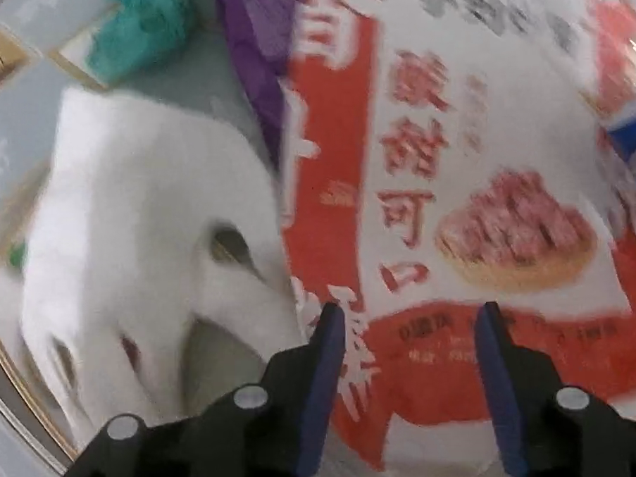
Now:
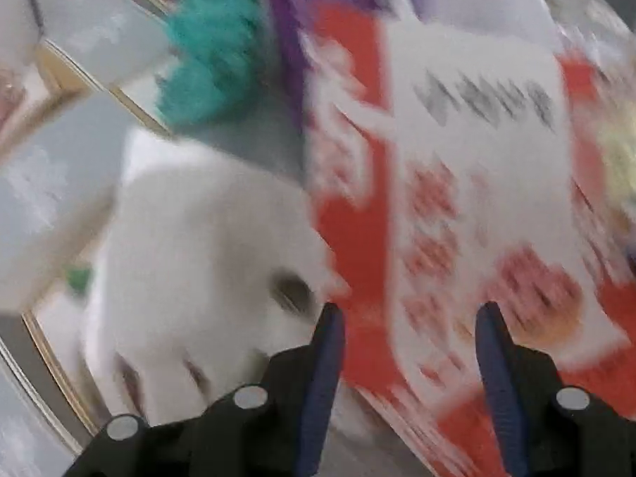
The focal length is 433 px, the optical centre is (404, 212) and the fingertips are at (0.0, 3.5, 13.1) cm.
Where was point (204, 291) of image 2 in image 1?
[137, 250]
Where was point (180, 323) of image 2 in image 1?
[113, 288]
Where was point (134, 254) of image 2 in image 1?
[65, 218]
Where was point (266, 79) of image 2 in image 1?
[200, 17]
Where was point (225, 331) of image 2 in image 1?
[158, 292]
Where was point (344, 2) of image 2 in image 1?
out of view
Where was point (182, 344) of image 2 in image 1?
[115, 311]
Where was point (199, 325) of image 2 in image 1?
[132, 289]
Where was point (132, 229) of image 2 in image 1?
[63, 192]
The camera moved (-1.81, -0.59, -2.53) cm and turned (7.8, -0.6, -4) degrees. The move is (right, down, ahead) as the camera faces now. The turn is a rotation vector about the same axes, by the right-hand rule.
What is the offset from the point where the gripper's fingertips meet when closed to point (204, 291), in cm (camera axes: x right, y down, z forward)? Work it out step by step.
Same point in image 1: (137, 250)
Lens distortion: too large to triangulate
Depth ~ 15.6 cm
Right of the camera ~ -7.9 cm
Down from the camera ~ 3.1 cm
Offset = (right, down, depth) - fingertips = (-7.9, 3.1, 15.6) - (0.0, 3.5, 13.1) = (-7.9, -0.4, 2.5) cm
Between the fingers? no
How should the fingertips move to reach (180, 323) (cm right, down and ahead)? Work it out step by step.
Same point in image 1: (113, 288)
Lens distortion: too large to triangulate
Depth ~ 14.7 cm
Right of the camera ~ -8.6 cm
Down from the camera ~ 4.3 cm
Offset = (right, down, depth) - fingertips = (-8.6, 4.3, 14.7) - (0.0, 3.5, 13.1) = (-8.6, 0.8, 1.6) cm
Between the fingers? no
